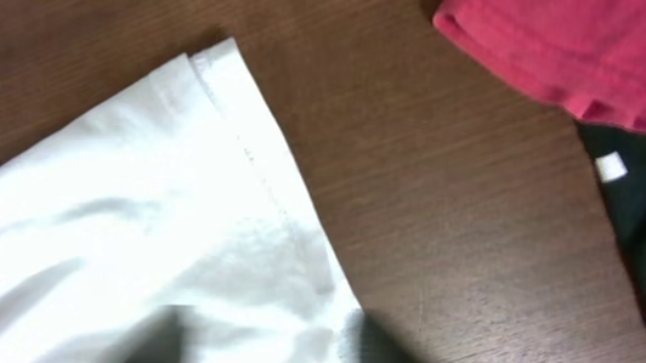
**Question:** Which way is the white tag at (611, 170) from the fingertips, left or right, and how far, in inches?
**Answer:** Right: 6.2 in.

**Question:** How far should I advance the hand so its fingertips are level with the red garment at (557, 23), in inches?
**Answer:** 4.4 in.

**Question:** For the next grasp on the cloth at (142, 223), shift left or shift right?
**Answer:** Left.

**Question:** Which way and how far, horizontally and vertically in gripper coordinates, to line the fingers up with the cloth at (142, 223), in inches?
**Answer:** Left: 2.5 in, down: 1.1 in.

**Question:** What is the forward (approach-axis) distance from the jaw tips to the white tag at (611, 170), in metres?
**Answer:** 0.096 m.

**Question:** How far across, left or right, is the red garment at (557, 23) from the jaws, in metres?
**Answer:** Right: 0.125 m.

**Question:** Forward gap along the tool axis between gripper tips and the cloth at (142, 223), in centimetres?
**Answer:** 9.7 cm.

